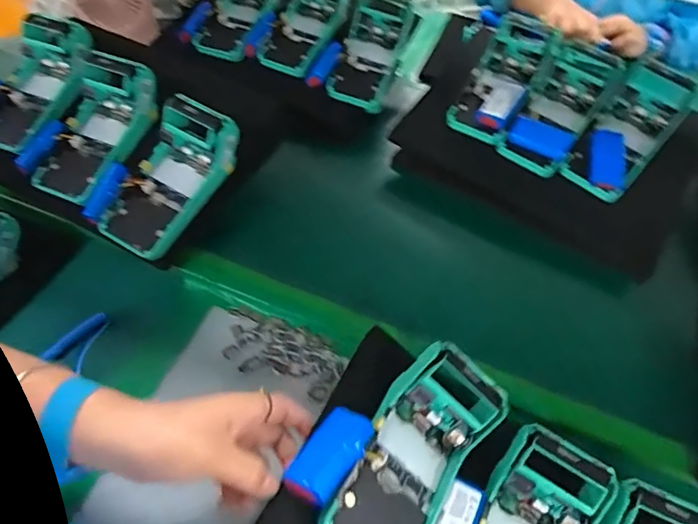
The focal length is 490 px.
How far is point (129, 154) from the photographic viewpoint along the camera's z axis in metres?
0.54

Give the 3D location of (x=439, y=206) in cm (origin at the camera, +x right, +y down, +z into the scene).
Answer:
(13.0, -8.1, 71.1)

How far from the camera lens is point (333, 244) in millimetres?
746

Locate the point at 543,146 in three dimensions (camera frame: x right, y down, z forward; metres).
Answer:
(0.227, -0.135, 0.574)

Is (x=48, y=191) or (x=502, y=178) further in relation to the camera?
(x=502, y=178)

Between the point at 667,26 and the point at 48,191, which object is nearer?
the point at 48,191

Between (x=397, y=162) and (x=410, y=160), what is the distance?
19mm

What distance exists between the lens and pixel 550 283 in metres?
0.68

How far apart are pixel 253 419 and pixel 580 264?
50.1cm

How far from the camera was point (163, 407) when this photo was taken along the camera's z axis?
1.048 feet

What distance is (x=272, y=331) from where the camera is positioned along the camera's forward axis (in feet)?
1.64

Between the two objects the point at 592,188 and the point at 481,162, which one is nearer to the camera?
the point at 592,188

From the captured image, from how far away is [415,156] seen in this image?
0.67m

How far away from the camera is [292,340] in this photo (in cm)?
49.8

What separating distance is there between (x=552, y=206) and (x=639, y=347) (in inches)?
8.05

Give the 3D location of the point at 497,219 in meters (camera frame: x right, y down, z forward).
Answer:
(0.210, -0.060, 0.694)

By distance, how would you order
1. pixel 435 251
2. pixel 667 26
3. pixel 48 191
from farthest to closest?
pixel 667 26 → pixel 435 251 → pixel 48 191

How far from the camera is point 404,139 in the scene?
658 millimetres

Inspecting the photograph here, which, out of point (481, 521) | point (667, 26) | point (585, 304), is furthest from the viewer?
point (667, 26)

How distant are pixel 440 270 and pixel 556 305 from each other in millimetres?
168

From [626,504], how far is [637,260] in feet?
1.13

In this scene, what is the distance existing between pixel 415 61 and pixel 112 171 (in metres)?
0.61

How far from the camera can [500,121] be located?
1.980 feet
